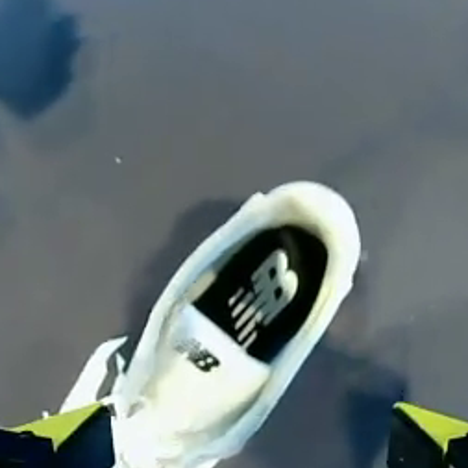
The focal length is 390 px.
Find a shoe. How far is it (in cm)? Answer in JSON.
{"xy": [211, 376], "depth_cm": 17.8}
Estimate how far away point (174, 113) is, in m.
0.281
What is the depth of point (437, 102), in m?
0.284
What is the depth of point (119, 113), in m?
0.281
